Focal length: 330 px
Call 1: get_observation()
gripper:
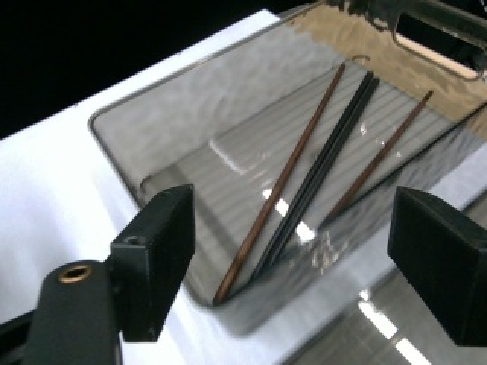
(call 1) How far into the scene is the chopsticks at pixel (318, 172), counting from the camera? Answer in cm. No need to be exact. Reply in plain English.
About 25 cm.
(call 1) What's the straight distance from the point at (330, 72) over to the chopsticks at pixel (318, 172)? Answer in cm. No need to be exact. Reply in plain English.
Roughly 12 cm.
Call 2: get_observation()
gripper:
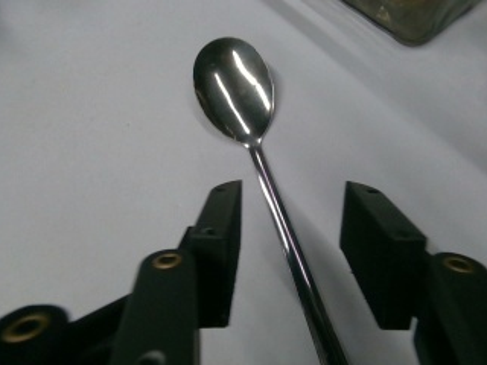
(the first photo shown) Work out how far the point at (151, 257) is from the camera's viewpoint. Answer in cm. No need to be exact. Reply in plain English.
7 cm, roughly.
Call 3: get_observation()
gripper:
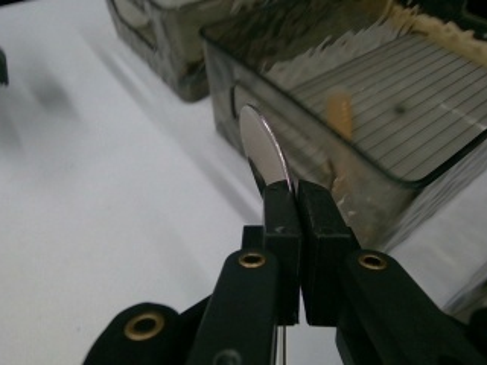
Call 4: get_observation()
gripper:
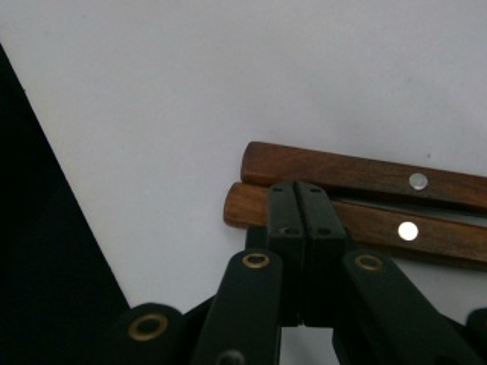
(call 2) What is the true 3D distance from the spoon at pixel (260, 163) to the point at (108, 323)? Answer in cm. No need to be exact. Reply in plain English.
10 cm
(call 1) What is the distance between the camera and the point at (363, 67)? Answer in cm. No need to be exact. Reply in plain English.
Depth: 32 cm.
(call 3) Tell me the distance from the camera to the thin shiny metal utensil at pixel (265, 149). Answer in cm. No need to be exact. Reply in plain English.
Estimated at 11 cm.
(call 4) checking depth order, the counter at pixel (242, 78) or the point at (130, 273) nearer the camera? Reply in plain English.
Pretty sure it's the point at (130, 273).
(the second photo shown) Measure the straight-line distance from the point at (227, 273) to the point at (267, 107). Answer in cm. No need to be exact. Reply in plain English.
It's about 10 cm.
